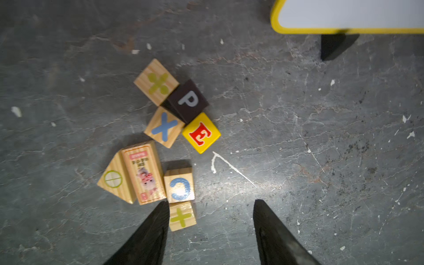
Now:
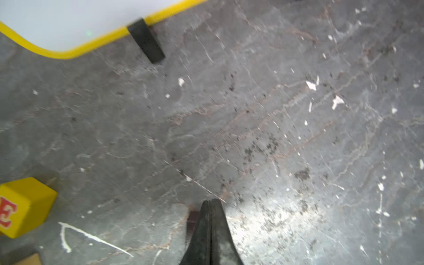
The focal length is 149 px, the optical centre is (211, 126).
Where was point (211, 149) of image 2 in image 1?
[330, 137]
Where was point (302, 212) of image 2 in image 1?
[361, 190]
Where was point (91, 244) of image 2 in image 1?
[231, 172]
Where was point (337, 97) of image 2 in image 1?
[413, 132]
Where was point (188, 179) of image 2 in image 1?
[309, 151]
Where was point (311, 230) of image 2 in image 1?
[360, 200]
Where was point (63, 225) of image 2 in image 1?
[215, 154]
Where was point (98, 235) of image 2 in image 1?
[238, 168]
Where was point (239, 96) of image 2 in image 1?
[362, 109]
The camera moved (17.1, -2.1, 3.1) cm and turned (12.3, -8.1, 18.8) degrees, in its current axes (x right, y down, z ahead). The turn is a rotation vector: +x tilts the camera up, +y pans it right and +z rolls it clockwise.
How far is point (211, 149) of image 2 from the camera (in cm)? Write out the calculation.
In image 1: (330, 137)
Lens distortion: small
With the camera's turn undone = (330, 137) rotated by (-12.3, 8.1, -18.8) degrees = (373, 124)
Shift in x = 373 - 211 = 162 px
Pixels from centre = 373 - 211 = 162 px
Depth = (focal length * move right - pixels from centre * move ahead) / shift = (149 * 17.1 - 162 * 3.1) / 162 = (2547.9 - 502.2) / 162 = 2045.7 / 162 = 12.6 cm
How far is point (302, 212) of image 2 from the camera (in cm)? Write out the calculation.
In image 1: (361, 190)
Lens distortion: small, but non-square pixels can throw off triangulation
Estimated depth ~ 12.1 cm
